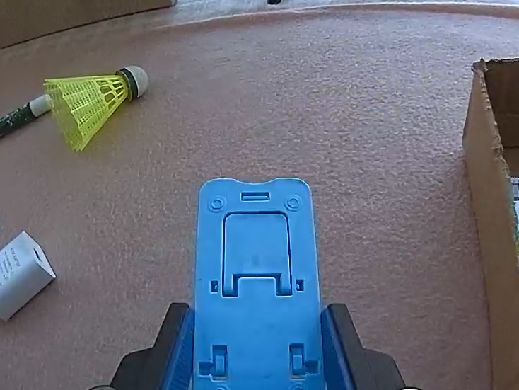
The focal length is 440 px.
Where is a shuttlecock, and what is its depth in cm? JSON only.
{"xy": [83, 102], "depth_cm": 28.4}
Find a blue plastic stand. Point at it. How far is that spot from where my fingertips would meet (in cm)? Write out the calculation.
Where the fingertips would meet: pixel (259, 323), depth ≈ 12.9 cm
Blue plastic stand: pixel (259, 368), depth ≈ 10.8 cm
Ahead = object depth - fingertip depth = 10.8 - 12.9 = -2.1 cm
Right of the fingertips ≈ 0.0 cm
Down from the fingertips ≈ 0.6 cm
Total distance = sqrt(ahead^2 + right^2 + down^2) = sqrt((-2.1)^2 + 0.0^2 + 0.6^2) = 2.2 cm
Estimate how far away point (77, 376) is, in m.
0.211
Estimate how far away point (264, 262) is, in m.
0.125
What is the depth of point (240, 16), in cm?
36.8
